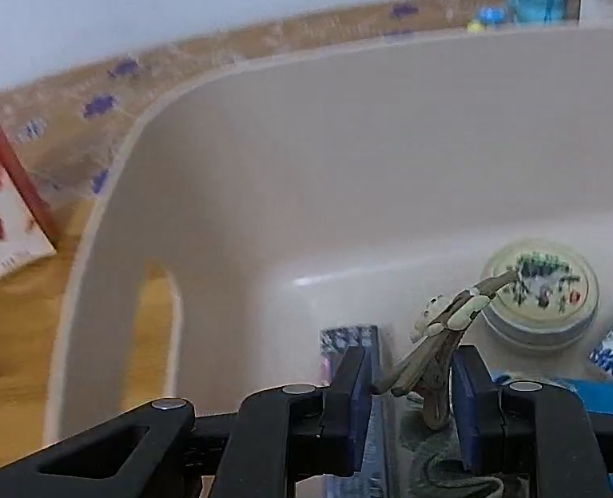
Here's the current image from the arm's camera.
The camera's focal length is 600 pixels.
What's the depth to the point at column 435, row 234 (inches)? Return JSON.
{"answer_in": 11.1}
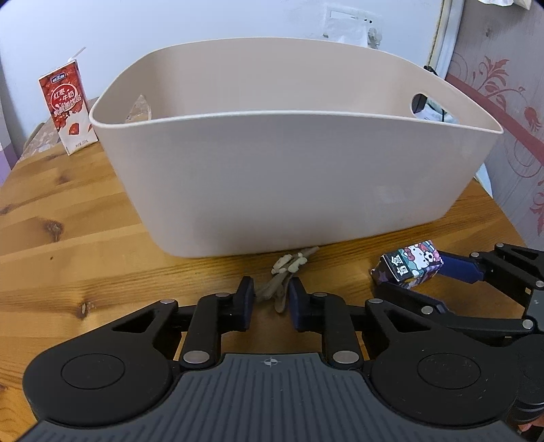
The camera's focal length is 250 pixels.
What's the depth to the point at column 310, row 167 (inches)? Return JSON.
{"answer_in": 4.5}
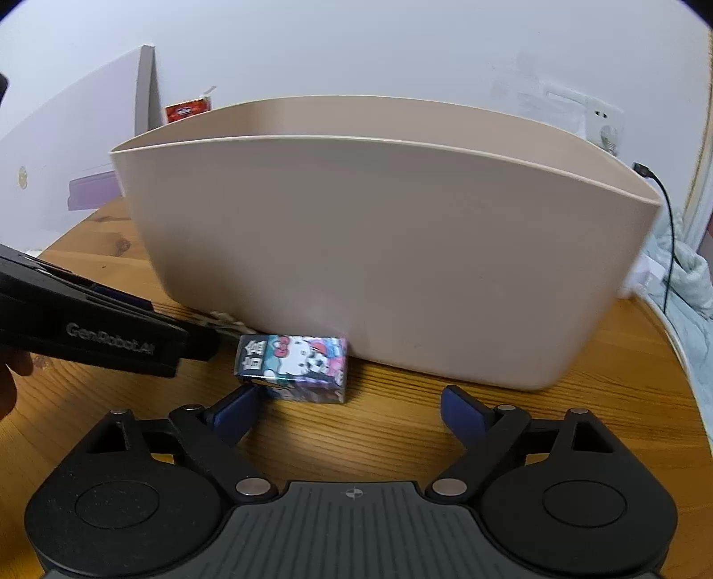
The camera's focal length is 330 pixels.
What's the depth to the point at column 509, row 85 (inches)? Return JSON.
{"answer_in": 16.5}
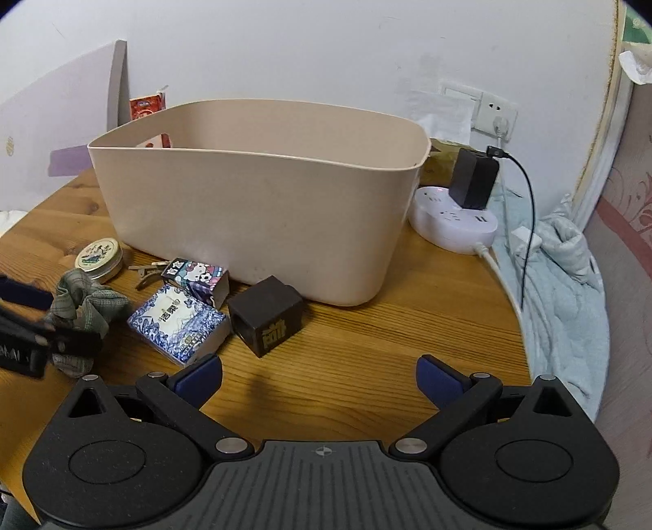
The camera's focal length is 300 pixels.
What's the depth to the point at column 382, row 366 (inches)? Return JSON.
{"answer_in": 7.9}
